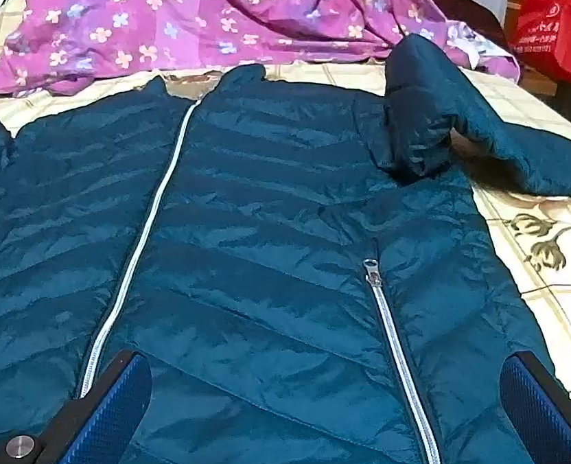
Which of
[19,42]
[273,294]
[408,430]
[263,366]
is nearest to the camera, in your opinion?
[408,430]

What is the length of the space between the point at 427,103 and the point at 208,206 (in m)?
0.24

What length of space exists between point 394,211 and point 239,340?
0.586 ft

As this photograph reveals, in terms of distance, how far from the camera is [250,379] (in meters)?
0.22

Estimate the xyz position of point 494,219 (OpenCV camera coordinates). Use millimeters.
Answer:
(197, -12, 367)

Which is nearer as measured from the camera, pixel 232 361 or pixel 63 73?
pixel 232 361

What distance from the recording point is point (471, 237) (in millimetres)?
314

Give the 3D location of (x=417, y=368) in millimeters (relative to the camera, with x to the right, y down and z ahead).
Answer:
(76, 79, 228)

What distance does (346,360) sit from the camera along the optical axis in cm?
23.2

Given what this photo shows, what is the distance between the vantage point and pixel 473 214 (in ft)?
1.11

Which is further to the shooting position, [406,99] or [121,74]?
[121,74]

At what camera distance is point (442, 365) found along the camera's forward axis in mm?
226

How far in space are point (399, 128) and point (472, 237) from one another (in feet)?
0.53

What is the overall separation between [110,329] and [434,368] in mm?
199

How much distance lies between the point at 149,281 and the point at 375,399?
6.77 inches

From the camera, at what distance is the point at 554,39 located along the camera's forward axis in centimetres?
91.8

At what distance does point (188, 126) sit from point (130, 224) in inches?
8.18

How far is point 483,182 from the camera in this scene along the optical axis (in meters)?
0.42

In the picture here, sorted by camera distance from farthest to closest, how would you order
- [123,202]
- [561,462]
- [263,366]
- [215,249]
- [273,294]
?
[123,202] → [215,249] → [273,294] → [263,366] → [561,462]

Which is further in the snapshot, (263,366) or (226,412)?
(263,366)

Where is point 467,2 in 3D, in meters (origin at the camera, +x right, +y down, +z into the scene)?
(0.536, -0.698, 1.058)

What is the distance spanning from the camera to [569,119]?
100.9cm

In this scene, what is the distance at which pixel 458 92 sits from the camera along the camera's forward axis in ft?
1.28
